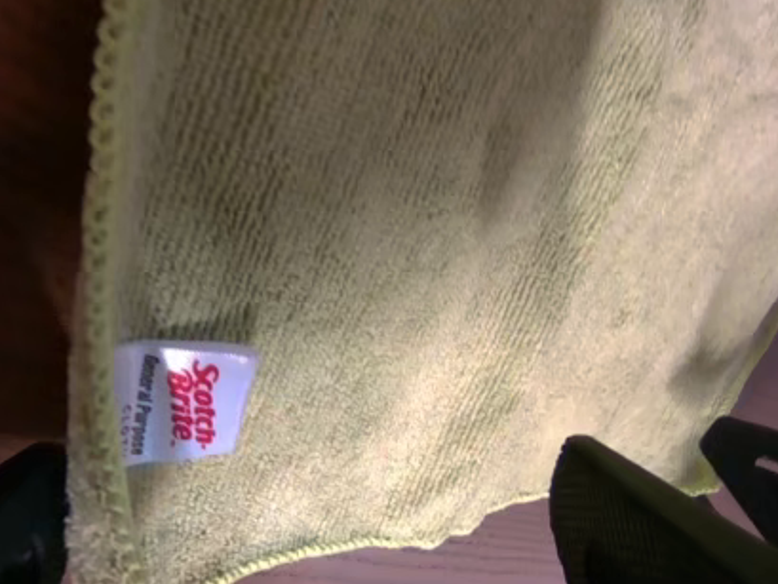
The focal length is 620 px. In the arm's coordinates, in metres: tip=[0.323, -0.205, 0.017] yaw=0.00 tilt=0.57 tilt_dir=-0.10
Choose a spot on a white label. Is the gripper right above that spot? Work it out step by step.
White label: pixel (185, 381)
Where the gripper would land: (243, 401)
Gap right in the image ≈ -0.009 m
Gap up in the image ≈ 0.007 m
Image right, in the arm's axes = (cos(yaw), sin(yaw)) = (cos(0.00), sin(0.00)) = (1.000, 0.000)
Image up, in the arm's axes = (-sin(yaw), cos(yaw)) = (0.000, 1.000)
Move = gap right · image right + gap up · image up = -0.009 · (1.000, 0.000) + 0.007 · (0.000, 1.000) = (-0.009, 0.007) m
Target = tip + move = (0.323, -0.205) + (-0.009, 0.007) = (0.314, -0.198) m
Length of the move = √((-0.009)² + 0.007²) = 0.011 m
Lined up (within 0.02 m)? 0.011 < 0.02, so yes
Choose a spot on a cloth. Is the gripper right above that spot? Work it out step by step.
Cloth: pixel (489, 137)
Where the gripper would land: (243, 401)
Gap right in the image ≈ 0.062 m
Gap up in the image ≈ 0.035 m
Image right, in the arm's axes = (cos(yaw), sin(yaw)) = (cos(0.00), sin(0.00)) = (1.000, 0.000)
Image up, in the arm's axes = (-sin(yaw), cos(yaw)) = (0.000, 1.000)
Move = gap right · image right + gap up · image up = 0.062 · (1.000, 0.000) + 0.035 · (0.000, 1.000) = (0.062, 0.035) m
Target = tip + move = (0.323, -0.205) + (0.062, 0.035) = (0.385, -0.170) m
Length of the move = √(0.062² + 0.035²) = 0.071 m
Lined up (within 0.02 m)? 0.071 ≥ 0.02, so no
